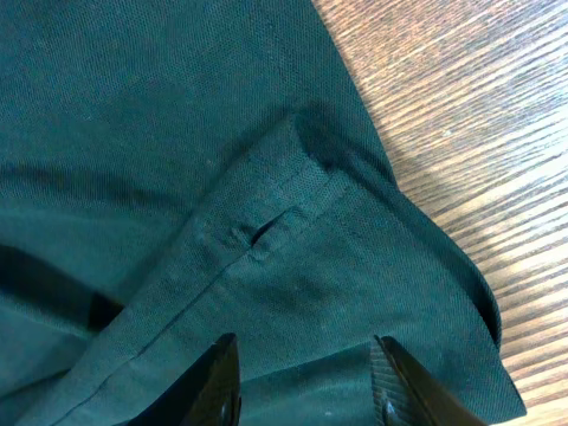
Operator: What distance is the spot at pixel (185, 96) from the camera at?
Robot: about 143 mm
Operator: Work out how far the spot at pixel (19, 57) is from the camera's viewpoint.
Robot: about 149 mm
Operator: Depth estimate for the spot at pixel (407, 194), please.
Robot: about 139 mm
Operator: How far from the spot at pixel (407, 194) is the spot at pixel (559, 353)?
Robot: about 96 mm
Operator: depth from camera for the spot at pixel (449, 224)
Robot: about 140 mm
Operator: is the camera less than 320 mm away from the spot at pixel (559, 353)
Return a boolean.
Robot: true
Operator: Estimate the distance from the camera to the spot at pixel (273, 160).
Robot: about 140 mm
